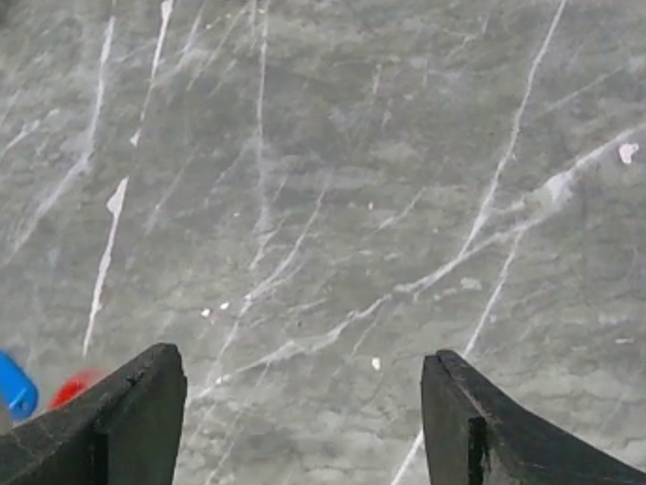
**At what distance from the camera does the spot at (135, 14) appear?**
45.0 cm.

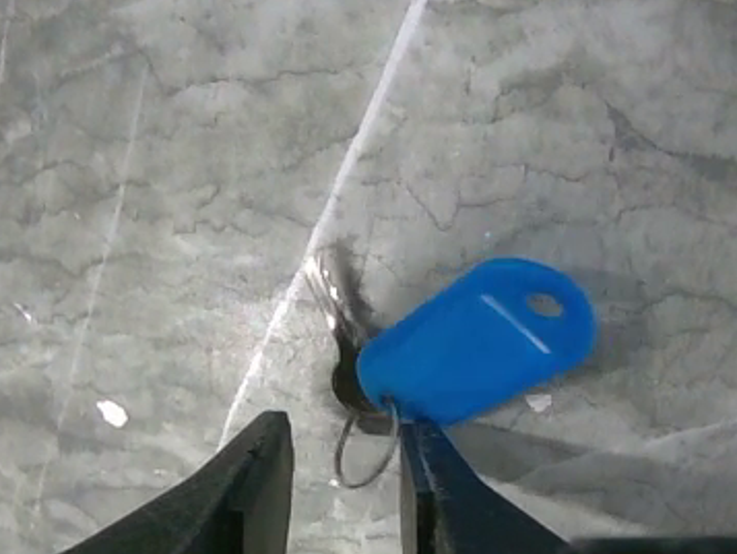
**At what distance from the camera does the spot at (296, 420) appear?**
16.2 cm.

